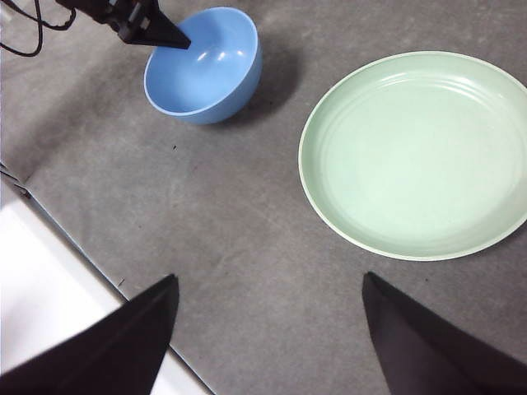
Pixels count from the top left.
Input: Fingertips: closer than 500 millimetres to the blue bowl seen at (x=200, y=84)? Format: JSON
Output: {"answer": true}
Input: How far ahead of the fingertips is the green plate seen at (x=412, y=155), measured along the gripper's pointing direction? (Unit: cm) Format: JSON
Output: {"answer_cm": 22.3}
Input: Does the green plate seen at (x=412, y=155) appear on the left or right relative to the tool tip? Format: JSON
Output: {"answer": "right"}
